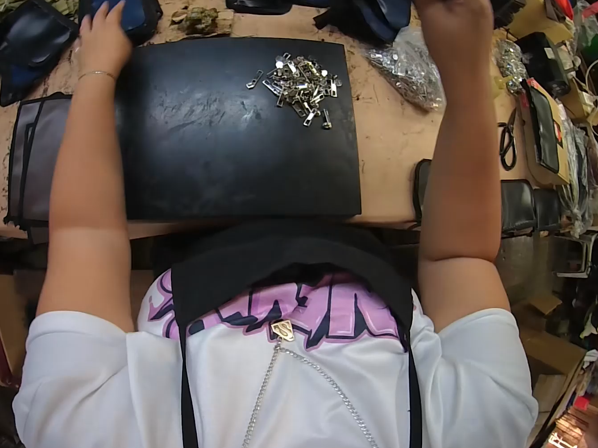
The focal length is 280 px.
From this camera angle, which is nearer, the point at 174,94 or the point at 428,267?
the point at 428,267

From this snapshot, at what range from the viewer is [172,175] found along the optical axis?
1.156 feet

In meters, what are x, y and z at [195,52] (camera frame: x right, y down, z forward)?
(-0.159, -0.282, 0.358)

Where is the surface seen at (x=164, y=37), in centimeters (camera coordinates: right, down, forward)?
(-22.0, -32.6, 35.1)

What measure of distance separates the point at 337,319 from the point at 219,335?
0.320 feet

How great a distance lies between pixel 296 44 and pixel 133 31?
0.939 ft

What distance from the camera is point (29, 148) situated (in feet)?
0.92

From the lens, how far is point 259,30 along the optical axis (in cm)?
38.8

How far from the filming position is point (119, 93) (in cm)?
33.2

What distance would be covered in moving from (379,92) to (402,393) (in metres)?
0.45

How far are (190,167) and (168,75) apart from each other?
0.531 feet

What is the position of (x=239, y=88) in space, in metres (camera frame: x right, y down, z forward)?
(-0.084, -0.205, 0.369)

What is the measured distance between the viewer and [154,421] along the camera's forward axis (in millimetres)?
118

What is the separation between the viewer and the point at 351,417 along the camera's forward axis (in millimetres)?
166

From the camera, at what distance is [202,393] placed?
153 mm

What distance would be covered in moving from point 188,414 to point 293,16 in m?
0.58

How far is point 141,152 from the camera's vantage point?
1.123 feet

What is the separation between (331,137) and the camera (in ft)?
1.31

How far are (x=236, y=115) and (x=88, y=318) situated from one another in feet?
1.06
